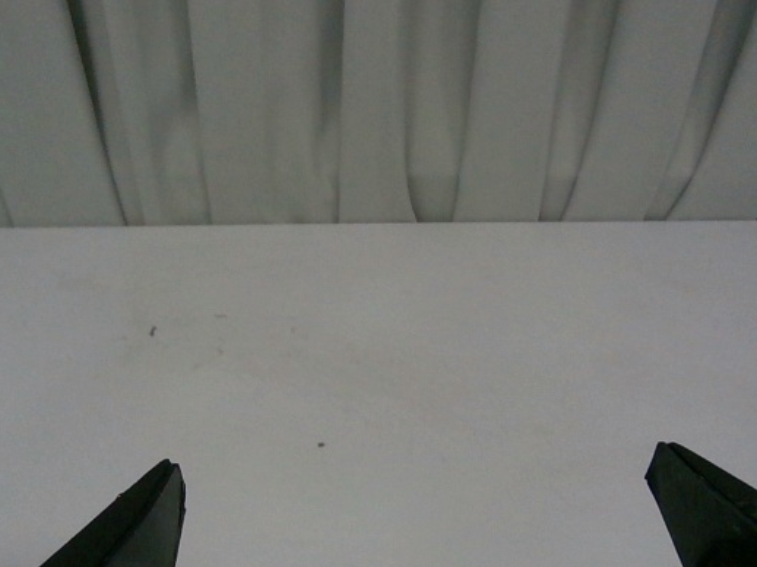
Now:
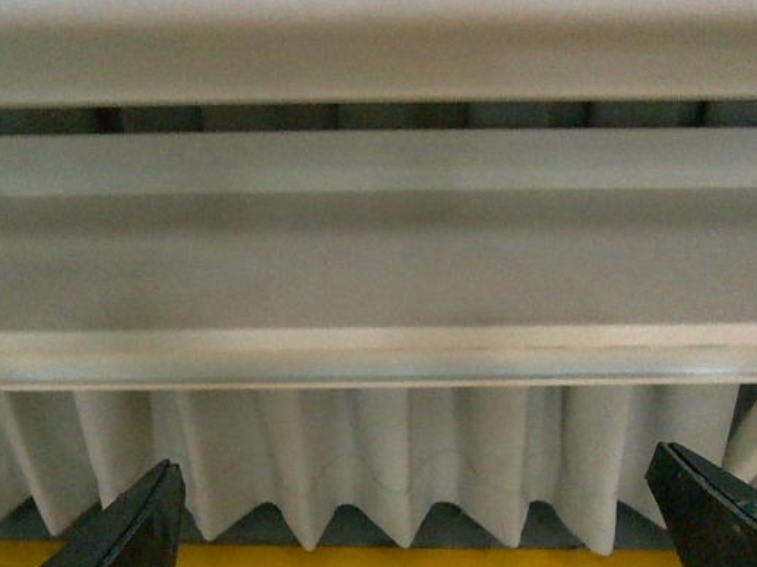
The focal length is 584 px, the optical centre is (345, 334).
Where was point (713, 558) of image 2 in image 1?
on the gripper
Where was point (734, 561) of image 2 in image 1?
on the gripper
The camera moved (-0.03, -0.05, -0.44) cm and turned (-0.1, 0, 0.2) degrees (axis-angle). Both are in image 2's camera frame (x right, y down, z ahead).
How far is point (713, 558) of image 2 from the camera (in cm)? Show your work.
Match in image 1: it moves with the camera, so can't triangulate
Depth by eye ≈ 8.4 cm
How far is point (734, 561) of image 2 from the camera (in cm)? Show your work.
Match in image 1: it moves with the camera, so can't triangulate
Depth by eye ≈ 8.0 cm
